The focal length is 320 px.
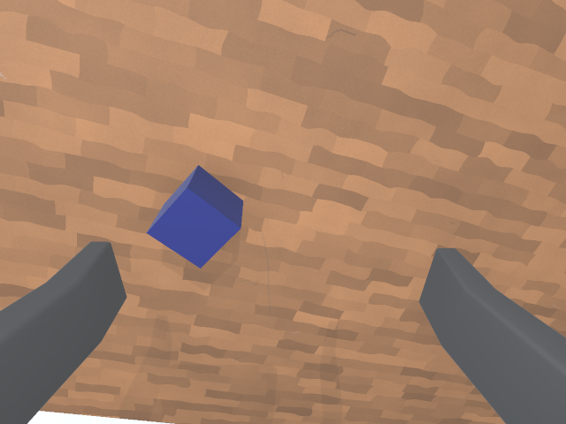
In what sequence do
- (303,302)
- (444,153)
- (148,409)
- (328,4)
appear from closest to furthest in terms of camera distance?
(328,4) < (444,153) < (303,302) < (148,409)

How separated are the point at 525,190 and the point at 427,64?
0.090 m

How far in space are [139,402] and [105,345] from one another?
5.8 centimetres

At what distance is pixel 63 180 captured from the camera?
147 mm

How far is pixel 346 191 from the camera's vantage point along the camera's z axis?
160 mm

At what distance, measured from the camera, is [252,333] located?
200 millimetres

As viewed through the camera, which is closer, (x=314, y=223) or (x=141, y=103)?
(x=141, y=103)

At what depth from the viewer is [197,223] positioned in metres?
0.131

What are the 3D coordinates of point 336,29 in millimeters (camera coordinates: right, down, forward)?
(21, -73, 127)

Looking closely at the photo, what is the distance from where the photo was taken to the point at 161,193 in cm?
15.3

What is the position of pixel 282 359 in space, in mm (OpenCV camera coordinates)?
(0, 100, 213)

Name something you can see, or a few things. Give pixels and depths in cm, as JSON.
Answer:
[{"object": "cube", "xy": [198, 218], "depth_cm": 13.0}]

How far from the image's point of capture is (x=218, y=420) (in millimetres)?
239

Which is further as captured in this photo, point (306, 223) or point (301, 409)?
point (301, 409)

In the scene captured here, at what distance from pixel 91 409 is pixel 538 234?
30.9cm

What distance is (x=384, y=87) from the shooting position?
13.9 centimetres

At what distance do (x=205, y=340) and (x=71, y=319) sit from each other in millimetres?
142

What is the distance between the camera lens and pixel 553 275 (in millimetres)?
197
